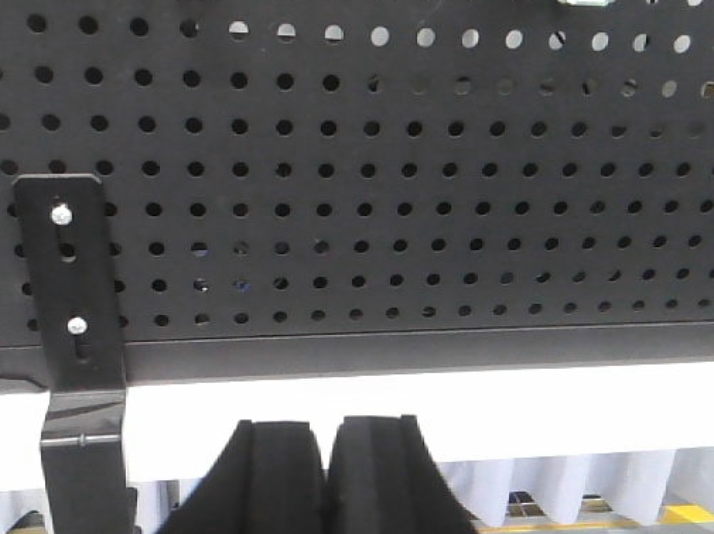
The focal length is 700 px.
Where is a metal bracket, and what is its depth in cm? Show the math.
Location: (60, 208)
Opposite edges: (47, 364), (122, 356)
Apparent size = sqrt((122 - 47)**2 + (364 - 356)**2) = 75 px
Physical size ~ 2.9 cm
Distance from the camera = focal length * physical size / apparent size = 700 * 2.9 / 75 = 27.1 cm
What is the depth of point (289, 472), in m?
0.095
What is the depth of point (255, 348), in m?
0.293
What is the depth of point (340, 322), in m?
0.293
